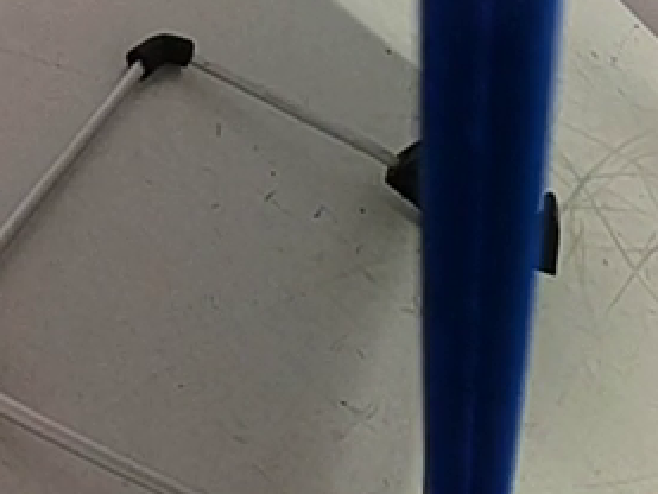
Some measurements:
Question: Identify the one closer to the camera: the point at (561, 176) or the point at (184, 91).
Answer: I'd say the point at (184, 91).

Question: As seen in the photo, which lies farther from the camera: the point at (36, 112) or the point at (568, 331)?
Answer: It's the point at (568, 331).

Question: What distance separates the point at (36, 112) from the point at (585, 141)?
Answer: Approximately 30.4 cm.

